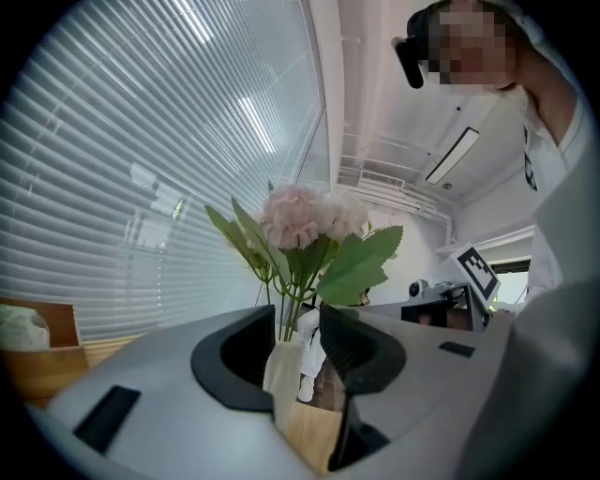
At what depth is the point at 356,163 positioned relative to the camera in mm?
2834

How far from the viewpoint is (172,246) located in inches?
11.09

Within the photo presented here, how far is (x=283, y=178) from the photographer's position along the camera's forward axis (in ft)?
2.450

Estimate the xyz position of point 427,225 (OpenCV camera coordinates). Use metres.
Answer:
(3.115, -0.319, 2.763)

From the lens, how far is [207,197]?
34.9cm

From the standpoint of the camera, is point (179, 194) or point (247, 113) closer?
point (179, 194)

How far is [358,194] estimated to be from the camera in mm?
2940

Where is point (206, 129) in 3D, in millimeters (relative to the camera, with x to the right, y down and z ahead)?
(-234, -277, 269)

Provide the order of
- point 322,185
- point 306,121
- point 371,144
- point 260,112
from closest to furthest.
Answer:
point 260,112 → point 306,121 → point 322,185 → point 371,144

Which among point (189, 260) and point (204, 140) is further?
point (189, 260)

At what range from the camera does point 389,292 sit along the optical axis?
8.317ft

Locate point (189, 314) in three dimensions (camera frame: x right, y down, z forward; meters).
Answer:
(-0.350, 0.244, 0.356)

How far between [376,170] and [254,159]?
10.478 ft

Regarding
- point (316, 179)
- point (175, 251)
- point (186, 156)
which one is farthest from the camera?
point (316, 179)

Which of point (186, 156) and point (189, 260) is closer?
point (186, 156)

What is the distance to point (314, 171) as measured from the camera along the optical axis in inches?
48.73

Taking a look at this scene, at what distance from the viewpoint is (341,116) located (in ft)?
5.816

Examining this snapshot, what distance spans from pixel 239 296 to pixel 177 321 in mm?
324

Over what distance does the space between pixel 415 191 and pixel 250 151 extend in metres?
3.474

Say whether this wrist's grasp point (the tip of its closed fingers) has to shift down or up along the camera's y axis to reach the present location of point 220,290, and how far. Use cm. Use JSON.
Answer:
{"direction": "down", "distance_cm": 14.6}

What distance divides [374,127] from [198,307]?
121.70 inches

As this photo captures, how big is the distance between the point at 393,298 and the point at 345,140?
335.7cm

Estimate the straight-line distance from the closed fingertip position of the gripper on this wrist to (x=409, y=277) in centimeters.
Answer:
346.7

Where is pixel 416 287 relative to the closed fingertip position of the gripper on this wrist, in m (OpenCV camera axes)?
(0.134, 0.006, 0.028)

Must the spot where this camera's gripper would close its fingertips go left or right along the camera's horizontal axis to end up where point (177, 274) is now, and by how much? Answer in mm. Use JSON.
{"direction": "left", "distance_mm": 334}

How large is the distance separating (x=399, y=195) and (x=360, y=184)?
863mm

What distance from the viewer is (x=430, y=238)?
266.1 centimetres
